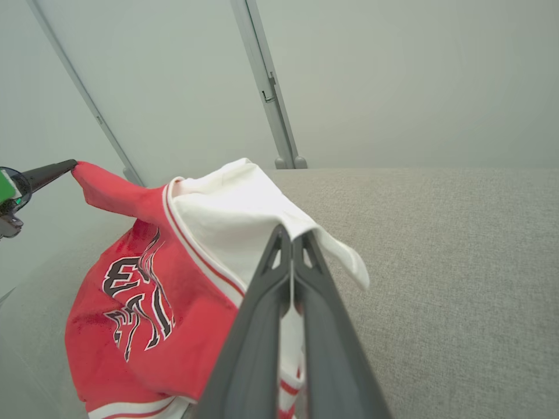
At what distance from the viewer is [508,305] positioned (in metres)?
0.211

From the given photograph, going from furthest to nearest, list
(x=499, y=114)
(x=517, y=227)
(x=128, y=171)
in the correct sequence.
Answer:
(x=128, y=171) > (x=499, y=114) > (x=517, y=227)

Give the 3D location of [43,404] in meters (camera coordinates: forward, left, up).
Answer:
(0.318, 0.270, -0.224)

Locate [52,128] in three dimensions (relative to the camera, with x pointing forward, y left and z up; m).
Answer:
(1.168, 0.936, 0.336)

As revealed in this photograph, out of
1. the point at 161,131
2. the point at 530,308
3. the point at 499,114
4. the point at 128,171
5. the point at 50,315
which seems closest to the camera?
the point at 530,308

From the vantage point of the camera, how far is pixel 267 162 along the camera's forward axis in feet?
3.131

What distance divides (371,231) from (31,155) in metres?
1.368

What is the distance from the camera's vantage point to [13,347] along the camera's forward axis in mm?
412

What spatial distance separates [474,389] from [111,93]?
1426 millimetres

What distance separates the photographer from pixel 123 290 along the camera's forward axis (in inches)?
11.79

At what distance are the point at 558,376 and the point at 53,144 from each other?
1547mm

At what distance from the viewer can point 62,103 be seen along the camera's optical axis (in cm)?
118.5

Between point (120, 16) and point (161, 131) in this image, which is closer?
point (120, 16)

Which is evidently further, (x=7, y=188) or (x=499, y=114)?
(x=499, y=114)

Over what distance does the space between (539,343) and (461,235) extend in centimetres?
11.4

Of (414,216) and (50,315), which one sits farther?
(50,315)

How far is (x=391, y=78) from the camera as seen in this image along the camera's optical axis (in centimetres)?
61.7

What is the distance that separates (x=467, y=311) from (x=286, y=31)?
691mm

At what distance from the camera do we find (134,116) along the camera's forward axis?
3.909 feet

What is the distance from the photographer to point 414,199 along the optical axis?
34.6 cm

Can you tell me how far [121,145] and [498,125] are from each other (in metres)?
1.474

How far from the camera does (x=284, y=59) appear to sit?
28.35 inches

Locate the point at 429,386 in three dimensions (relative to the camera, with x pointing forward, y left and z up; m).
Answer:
(0.188, -0.100, -0.118)
